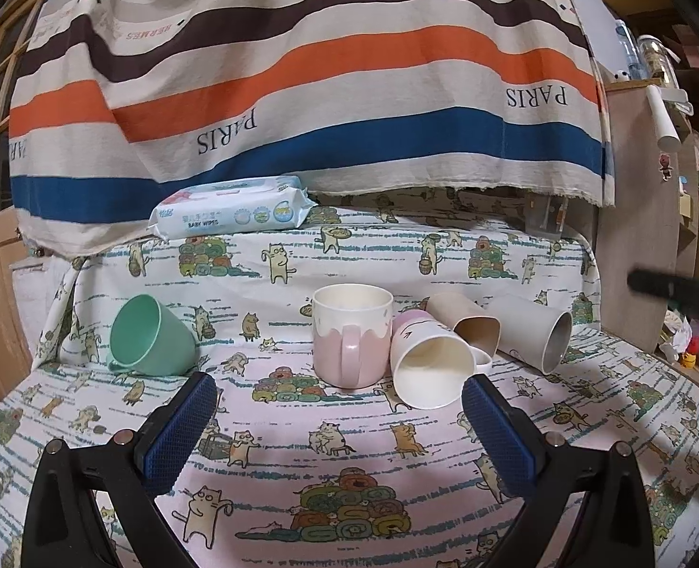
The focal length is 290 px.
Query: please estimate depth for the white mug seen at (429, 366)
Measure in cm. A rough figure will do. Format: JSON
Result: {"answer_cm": 30}
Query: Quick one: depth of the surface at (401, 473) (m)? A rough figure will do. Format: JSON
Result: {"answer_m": 0.18}
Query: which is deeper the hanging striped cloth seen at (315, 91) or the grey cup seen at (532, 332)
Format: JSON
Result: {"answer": "hanging striped cloth"}
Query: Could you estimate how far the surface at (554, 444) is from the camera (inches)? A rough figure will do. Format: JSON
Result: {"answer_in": 2}
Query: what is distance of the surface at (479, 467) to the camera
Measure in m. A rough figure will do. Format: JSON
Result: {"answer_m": 0.18}
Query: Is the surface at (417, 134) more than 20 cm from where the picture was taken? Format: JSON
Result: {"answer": true}
